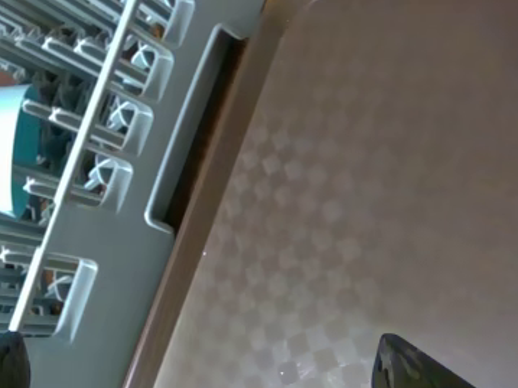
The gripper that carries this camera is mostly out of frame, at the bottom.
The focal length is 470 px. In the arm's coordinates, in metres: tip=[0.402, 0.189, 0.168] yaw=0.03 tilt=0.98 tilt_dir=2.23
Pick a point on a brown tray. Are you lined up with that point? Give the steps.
Brown tray: pixel (424, 205)
Spot straight below the gripper: (439, 362)
Offset right in the image ≈ 0.003 m
Offset up in the image ≈ 0.077 m
Image right, in the arm's axes = (cos(yaw), sin(yaw)) = (cos(0.03), sin(0.03)) = (1.000, 0.030)
Image up, in the arm's axes = (-sin(yaw), cos(yaw)) = (-0.030, 1.000)
Move = offset right × image right + offset up × image up = 0.003 × (1.000, 0.030) + 0.077 × (-0.030, 1.000) = (0.001, 0.077) m
Target = tip + move = (0.402, 0.189) + (0.001, 0.077) = (0.403, 0.266) m
Length of the move = √(0.001² + 0.077²) = 0.077 m
Lined up (within 0.02 m)? 0.077 ≥ 0.02, so no
